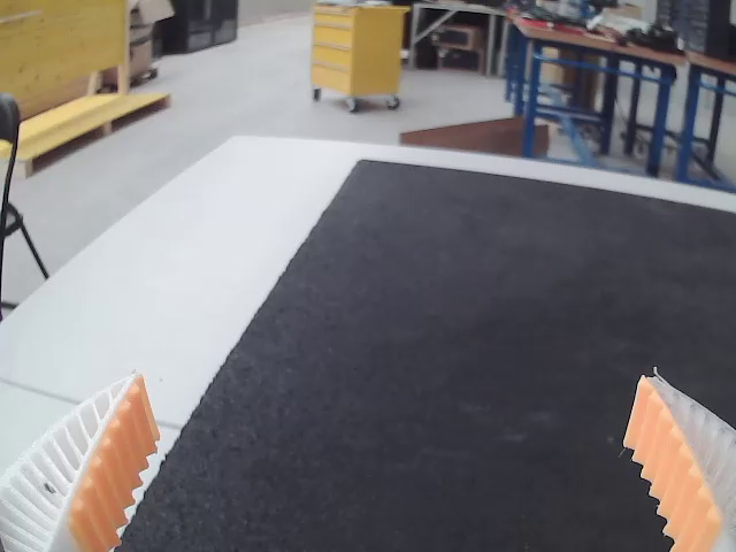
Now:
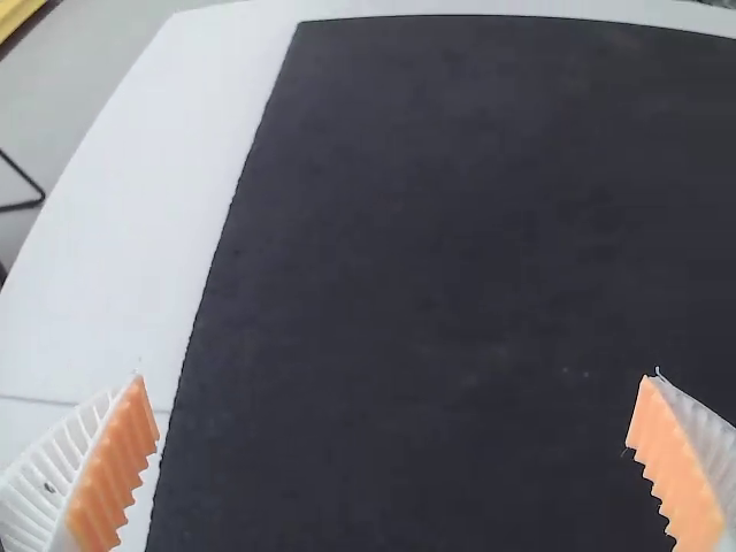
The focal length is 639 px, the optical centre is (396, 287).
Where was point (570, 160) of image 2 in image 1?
[613, 289]
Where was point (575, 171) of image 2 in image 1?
[617, 297]
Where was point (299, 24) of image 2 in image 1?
[359, 161]
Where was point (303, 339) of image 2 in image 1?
[341, 384]
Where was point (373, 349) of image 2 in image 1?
[414, 401]
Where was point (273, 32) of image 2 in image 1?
[334, 164]
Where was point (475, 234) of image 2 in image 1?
[521, 329]
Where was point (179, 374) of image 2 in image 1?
[205, 391]
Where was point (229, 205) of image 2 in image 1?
[279, 276]
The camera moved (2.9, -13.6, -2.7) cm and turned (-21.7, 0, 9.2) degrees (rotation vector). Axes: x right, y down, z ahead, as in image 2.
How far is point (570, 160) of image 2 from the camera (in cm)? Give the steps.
In image 1: (613, 289)
Lens distortion: too large to triangulate
Depth ≈ 59.8 cm
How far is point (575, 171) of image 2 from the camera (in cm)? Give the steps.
In image 1: (617, 297)
Lens distortion: too large to triangulate
Depth ≈ 58.6 cm
